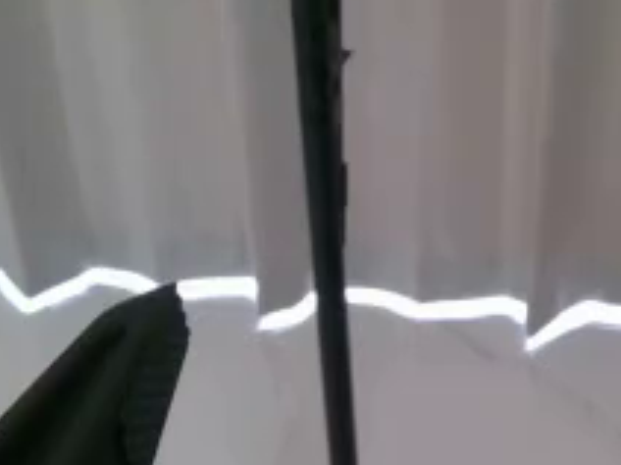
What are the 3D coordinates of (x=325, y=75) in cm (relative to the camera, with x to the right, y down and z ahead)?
(1.3, -9.5, 60.8)

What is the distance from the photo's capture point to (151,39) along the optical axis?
1421mm

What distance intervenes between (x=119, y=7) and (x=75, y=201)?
0.324 meters

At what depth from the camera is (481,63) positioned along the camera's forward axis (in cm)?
132.6

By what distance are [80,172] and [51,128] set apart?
0.078m

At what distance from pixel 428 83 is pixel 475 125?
0.288 ft

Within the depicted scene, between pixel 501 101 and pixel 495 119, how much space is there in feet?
0.088

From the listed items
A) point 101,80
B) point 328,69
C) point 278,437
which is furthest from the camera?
point 101,80

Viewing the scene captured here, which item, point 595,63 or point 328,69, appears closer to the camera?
point 328,69

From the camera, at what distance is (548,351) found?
4.522 ft

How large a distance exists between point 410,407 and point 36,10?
0.759 meters

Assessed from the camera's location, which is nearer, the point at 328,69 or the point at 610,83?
the point at 328,69

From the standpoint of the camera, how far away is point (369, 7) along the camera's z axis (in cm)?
132.8

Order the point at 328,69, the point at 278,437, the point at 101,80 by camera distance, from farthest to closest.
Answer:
the point at 101,80
the point at 278,437
the point at 328,69

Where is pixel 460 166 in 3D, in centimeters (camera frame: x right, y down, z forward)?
(22.4, -9.5, 139.6)

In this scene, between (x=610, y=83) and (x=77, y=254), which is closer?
(x=610, y=83)

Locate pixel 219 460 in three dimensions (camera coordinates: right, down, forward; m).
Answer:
(-0.110, 0.289, 1.218)

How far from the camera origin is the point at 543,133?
1.318 meters

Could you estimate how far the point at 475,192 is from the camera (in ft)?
4.627

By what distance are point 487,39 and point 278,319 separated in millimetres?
524

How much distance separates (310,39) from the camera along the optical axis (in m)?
0.605

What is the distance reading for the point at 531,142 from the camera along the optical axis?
133.7 centimetres

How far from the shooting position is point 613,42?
1273 mm
